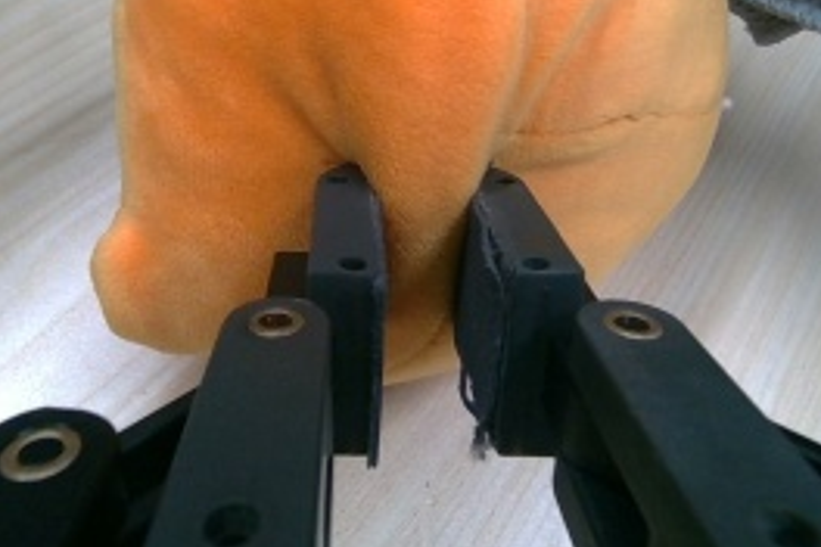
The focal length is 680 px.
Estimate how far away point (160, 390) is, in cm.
15.2
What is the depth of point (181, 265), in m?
0.103
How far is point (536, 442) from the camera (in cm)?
7.9
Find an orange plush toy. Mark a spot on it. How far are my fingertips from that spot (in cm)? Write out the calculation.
Where the fingertips would meet: pixel (418, 224), depth ~ 11.2 cm
Orange plush toy: pixel (418, 7), depth ~ 8.3 cm
Ahead = object depth - fingertip depth = 8.3 - 11.2 = -2.9 cm
Right of the fingertips ~ -0.3 cm
Down from the fingertips ~ -2.9 cm
Straight-line distance = sqrt(ahead**2 + right**2 + down**2) = sqrt((-2.9)**2 + (-0.3)**2 + (-2.9)**2) = 4.1 cm
